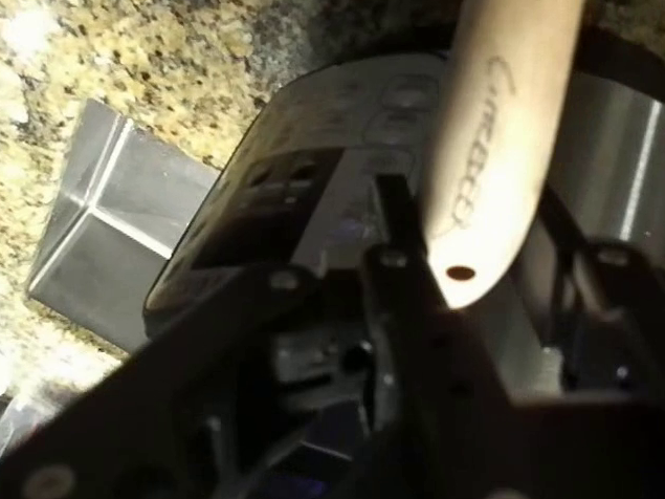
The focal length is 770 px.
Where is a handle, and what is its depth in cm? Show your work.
Position in the image: (510, 63)
Opposite edges: (459, 23), (573, 49)
Span in the image = √((573 − 459)² + (49 − 23)²) = 117 px
True span ≈ 2.2 cm
Depth = focal length × true span ÷ span in the image = 770 × 2.2 ÷ 117 = 14.5 cm
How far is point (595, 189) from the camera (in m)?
0.237
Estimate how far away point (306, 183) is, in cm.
24.2
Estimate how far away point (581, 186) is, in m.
0.238
